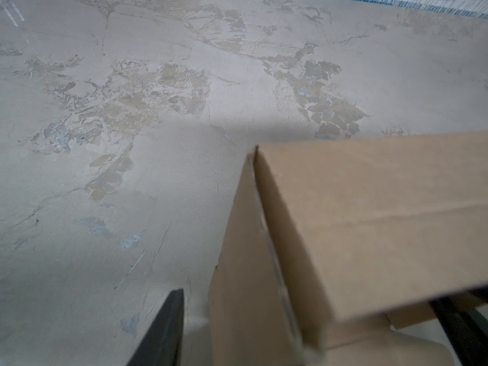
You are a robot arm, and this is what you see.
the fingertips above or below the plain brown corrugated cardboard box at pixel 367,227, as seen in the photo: below
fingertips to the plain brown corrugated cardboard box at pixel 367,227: 6.7cm
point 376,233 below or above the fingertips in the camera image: above
